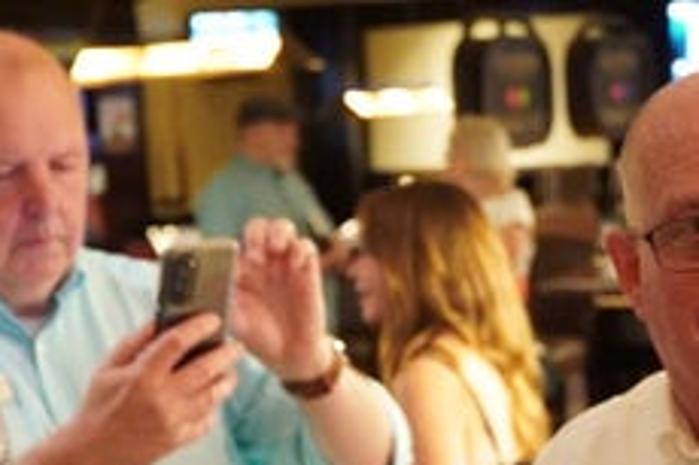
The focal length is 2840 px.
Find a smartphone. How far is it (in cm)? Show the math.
Pixel: (196, 287)
Edges: (183, 363), (205, 238)
Span in the image = sqrt((205 - 183)**2 + (363 - 238)**2) = 127 px
True span ~ 12.6 cm
Depth = focal length * true span / span in the image = 2840 * 12.6 / 127 = 281.8 cm
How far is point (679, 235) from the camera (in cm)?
225.7
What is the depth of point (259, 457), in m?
3.050
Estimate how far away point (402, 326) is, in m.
3.897
